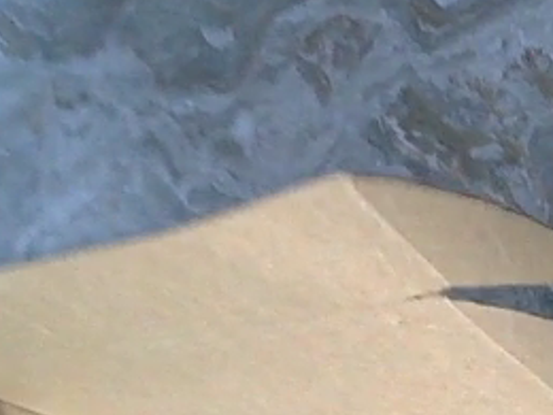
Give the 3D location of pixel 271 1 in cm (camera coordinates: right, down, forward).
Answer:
(-0.2, -11.9, 48.8)

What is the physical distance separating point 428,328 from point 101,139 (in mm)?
419

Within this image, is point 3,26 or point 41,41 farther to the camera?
point 3,26

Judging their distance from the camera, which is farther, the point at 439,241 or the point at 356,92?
the point at 356,92

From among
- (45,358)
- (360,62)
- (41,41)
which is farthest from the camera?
(41,41)

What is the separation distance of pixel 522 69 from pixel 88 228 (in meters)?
0.305

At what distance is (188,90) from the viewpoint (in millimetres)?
519

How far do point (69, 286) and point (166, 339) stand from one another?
0.101 feet

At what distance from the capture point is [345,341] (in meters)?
0.197

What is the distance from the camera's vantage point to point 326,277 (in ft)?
0.550

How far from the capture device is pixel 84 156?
0.576 metres

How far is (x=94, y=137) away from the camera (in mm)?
573

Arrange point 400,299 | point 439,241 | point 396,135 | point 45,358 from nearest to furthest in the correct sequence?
point 439,241
point 400,299
point 45,358
point 396,135

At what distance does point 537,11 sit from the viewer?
364mm

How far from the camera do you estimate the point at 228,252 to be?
0.166m

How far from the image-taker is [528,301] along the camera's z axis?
335 mm

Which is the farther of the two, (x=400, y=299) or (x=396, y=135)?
(x=396, y=135)

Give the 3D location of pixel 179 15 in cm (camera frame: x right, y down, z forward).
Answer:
(-5.9, -12.1, 54.4)

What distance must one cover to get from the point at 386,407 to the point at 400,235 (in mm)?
105

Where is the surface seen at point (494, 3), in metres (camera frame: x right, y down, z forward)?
(0.102, -0.096, 0.382)

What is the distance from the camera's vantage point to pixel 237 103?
48.6 centimetres

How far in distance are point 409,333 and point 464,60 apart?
230mm
